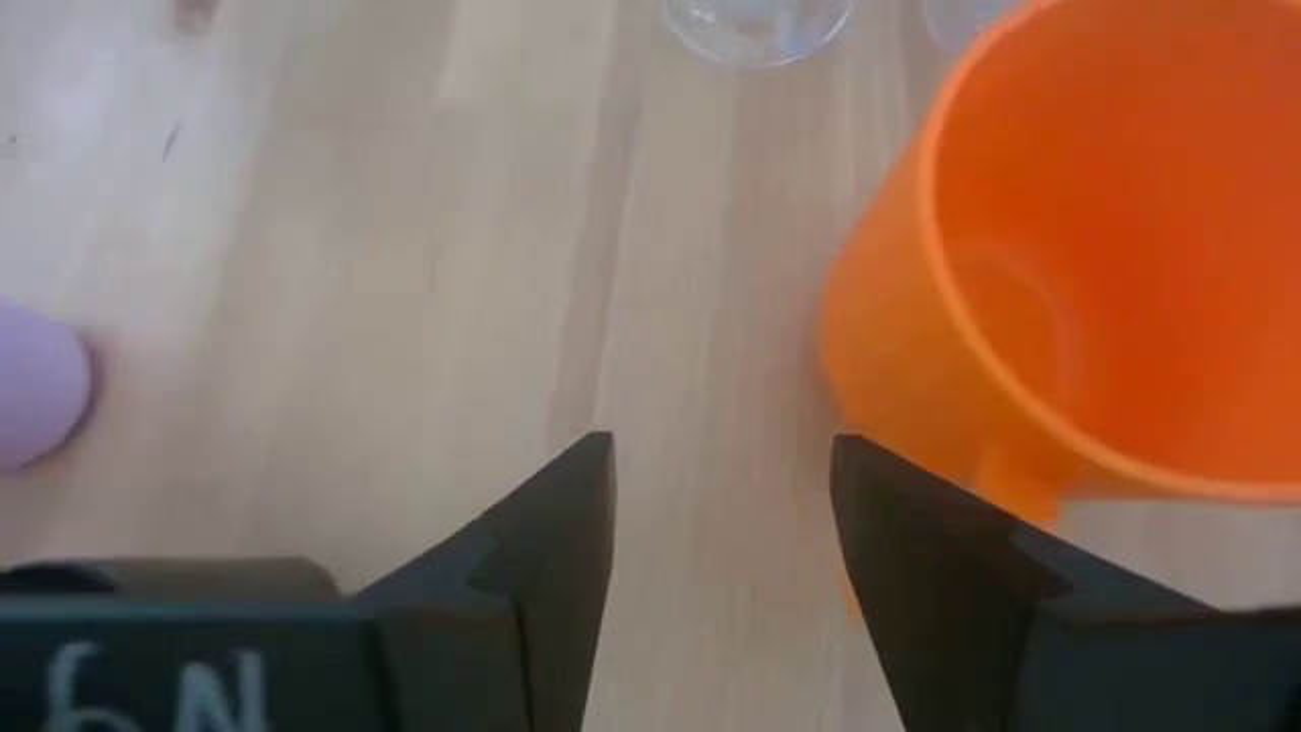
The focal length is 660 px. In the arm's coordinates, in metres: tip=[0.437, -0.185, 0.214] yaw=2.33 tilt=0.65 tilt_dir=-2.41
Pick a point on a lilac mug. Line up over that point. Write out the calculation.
Lilac mug: pixel (43, 348)
Where the gripper would land: (664, 531)
Gap right in the picture: about -0.292 m
Gap up in the picture: about 0.079 m
Picture right, in the arm's axes = (cos(yaw), sin(yaw)) = (cos(2.33), sin(2.33)) = (-0.688, 0.725)
Picture up, in the arm's axes = (-sin(yaw), cos(yaw)) = (-0.725, -0.688)
Move = gap right * picture right + gap up * picture up = -0.292 * (-0.688, 0.725) + 0.079 * (-0.725, -0.688) = (0.144, -0.266) m
Target = tip + move = (0.437, -0.185) + (0.144, -0.266) = (0.581, -0.451) m
Distance to move = sqrt(0.144^2 + (-0.266)^2) = 0.302 m
Lined up to begin with (within 0.02 m)? 0.302 >= 0.02, so no
